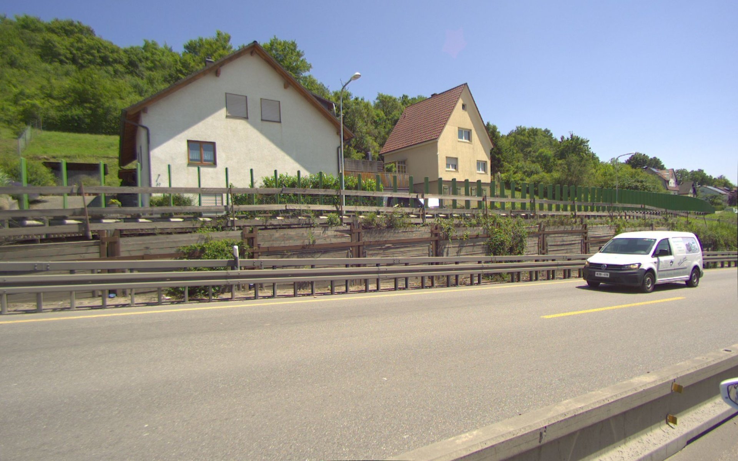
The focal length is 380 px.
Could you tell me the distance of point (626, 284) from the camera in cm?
1212

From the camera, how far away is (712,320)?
23.0 ft

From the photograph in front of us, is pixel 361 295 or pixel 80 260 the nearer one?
pixel 80 260

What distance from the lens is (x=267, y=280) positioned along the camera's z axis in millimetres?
9919

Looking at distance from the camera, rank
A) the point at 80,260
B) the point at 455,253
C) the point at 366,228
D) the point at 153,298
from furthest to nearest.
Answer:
the point at 455,253
the point at 366,228
the point at 153,298
the point at 80,260

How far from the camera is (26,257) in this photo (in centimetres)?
760

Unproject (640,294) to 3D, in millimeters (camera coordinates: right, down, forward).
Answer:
(7171, 1570, 10097)

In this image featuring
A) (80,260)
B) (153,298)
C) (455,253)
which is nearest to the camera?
(80,260)

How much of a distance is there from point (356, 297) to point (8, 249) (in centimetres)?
710

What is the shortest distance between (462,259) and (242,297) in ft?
25.9

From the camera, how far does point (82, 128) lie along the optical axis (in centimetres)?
4379

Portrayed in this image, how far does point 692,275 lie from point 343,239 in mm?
12152

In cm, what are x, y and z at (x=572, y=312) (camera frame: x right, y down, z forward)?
(402, 152, 759)

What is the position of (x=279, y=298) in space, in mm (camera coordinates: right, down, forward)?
(-2142, 1453, 8779)

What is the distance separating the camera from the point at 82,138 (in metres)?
39.1

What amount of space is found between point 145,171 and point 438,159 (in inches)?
883

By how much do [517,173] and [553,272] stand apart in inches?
2184

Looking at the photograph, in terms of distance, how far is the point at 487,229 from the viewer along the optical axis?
14101mm

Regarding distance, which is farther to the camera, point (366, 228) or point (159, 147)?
point (159, 147)

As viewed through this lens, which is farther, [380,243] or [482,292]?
[380,243]

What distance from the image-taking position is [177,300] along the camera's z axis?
8173 millimetres

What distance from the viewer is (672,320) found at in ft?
22.8

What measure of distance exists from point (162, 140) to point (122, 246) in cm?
1351
